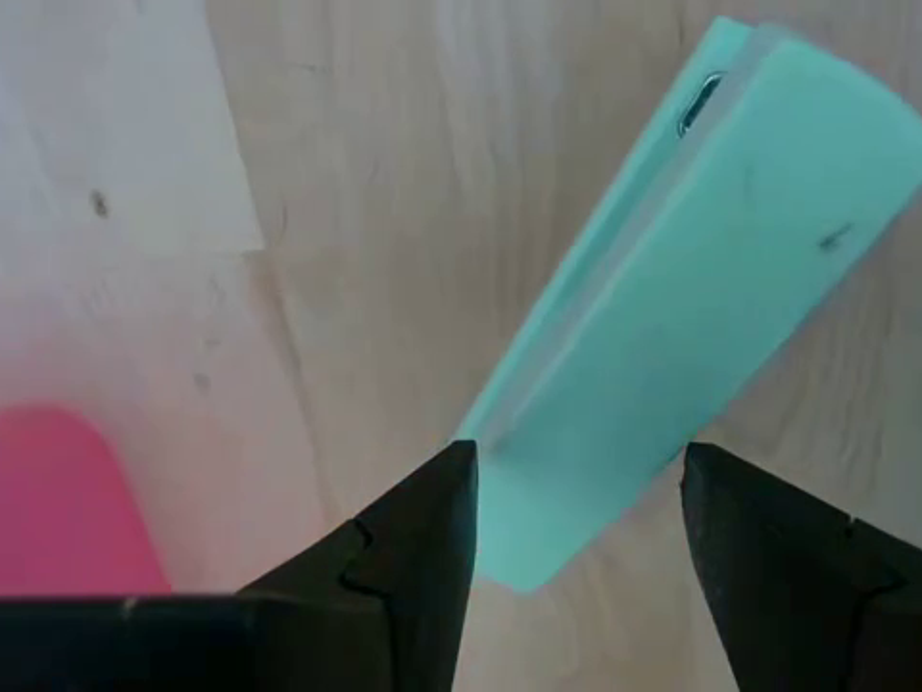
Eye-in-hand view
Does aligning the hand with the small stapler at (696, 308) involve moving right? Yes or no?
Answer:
yes
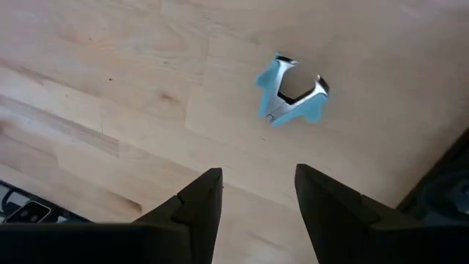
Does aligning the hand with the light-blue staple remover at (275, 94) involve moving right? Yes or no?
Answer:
yes
